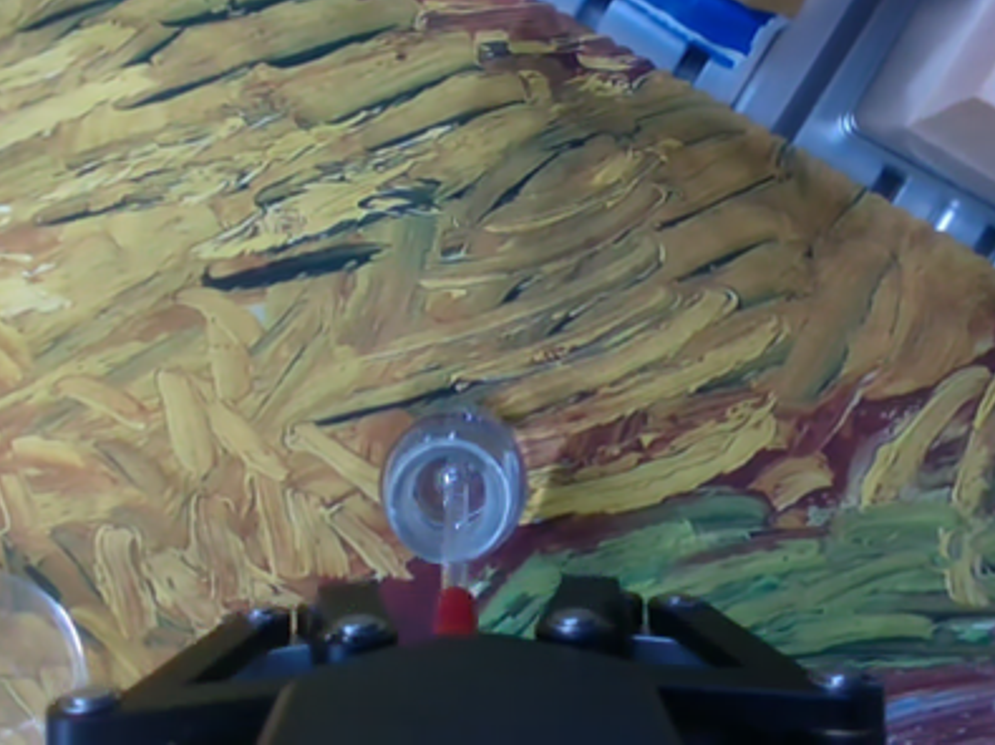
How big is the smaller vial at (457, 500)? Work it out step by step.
Real size ≈ 4.4 cm
Edges: (436, 415), (472, 559)
Size in the image = √((472 − 436)² + (559 − 415)²) = 148 px
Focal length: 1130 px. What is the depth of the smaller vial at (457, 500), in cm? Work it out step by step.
Distance = focal length × real size ÷ size in the image = 1130 × 4.4 ÷ 148 = 33.6 cm
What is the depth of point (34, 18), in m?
0.41
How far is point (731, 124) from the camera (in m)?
0.39
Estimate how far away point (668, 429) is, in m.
0.39
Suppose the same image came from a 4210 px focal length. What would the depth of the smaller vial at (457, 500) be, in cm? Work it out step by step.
Distance = focal length × real size ÷ size in the image = 4210 × 4.4 ÷ 148 = 125.2 cm
